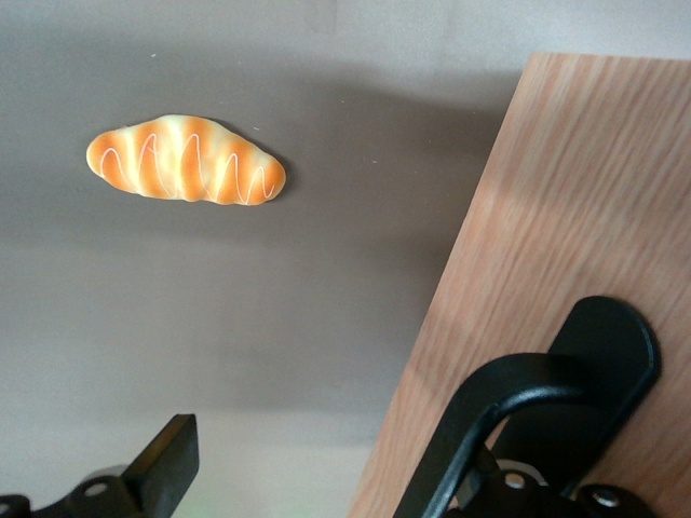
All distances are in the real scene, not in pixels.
The estimated distance from the spot at <72, 407> to the spot at <160, 139> is 31 centimetres.
The estimated depth of the spot at <239, 198> from the camera is 32 centimetres.
Going straight from the spot at <239, 198> to the spot at <90, 290> covers 17 centimetres.
The vector from the spot at <610, 366> to the spot at <420, 223> has a length of 28 centimetres.
In this image, the depth of the spot at <355, 203> is roughly 36 centimetres.
The distance between the lens and the spot at <610, 366> is 11 centimetres.
Of the spot at <160, 139> and the spot at <420, 223>, the one in front from the camera's view is the spot at <160, 139>.
For the spot at <90, 290> versus the spot at <72, 407>, the deeper object is the spot at <72, 407>.
